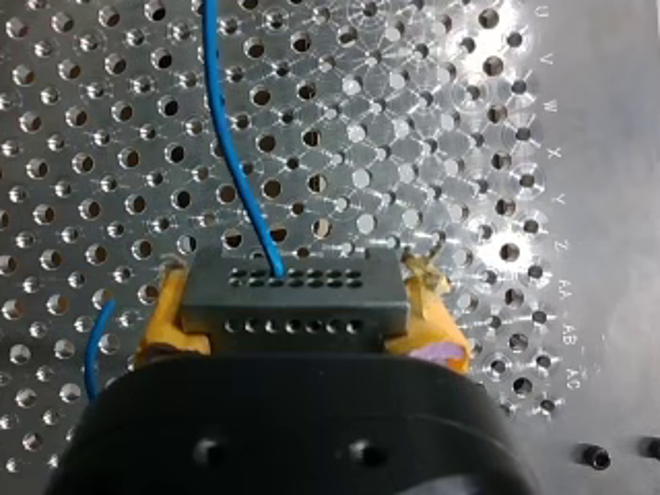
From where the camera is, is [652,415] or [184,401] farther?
[652,415]

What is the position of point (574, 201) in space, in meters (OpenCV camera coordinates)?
(0.112, -0.021, 0.293)

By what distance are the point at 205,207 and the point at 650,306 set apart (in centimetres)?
21.1

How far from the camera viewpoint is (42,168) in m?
0.281

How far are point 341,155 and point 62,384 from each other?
16.9 centimetres

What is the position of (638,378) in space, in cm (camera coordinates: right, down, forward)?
(14.3, 6.1, 29.7)

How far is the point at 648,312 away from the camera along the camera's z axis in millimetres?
296

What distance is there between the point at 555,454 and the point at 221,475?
0.869 ft

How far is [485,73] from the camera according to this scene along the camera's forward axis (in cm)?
28.7

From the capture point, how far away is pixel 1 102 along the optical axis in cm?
27.8

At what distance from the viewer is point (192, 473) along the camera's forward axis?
0.071 meters

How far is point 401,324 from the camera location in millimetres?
120

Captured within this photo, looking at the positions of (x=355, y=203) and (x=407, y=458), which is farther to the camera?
(x=355, y=203)

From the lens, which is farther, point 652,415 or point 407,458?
point 652,415

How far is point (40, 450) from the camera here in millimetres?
287

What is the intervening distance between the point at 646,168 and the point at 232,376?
26.6 cm

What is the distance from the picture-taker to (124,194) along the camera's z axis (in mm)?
282
